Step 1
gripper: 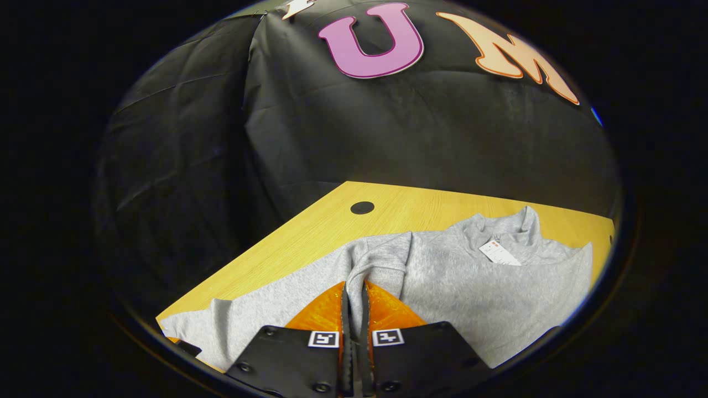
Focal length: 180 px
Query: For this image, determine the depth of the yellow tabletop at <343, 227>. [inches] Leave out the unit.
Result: 14.1
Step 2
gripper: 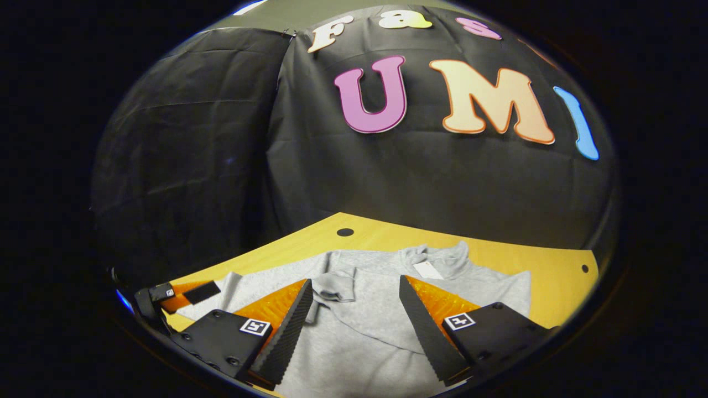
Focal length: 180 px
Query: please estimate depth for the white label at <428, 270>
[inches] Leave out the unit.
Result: 13.0
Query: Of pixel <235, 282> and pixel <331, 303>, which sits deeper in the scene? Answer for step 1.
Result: pixel <235, 282>
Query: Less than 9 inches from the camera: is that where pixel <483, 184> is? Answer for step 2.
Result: no
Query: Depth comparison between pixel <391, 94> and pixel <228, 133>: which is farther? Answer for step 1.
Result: pixel <228, 133>
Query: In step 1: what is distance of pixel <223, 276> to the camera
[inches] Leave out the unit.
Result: 10.2
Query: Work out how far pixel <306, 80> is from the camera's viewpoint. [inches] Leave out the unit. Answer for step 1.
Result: 15.2
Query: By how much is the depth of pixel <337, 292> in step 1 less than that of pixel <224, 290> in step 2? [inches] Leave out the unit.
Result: 5.3
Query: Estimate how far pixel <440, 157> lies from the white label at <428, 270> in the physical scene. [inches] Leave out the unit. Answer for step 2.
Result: 13.6
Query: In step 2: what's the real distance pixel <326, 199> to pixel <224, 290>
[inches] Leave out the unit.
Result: 22.4
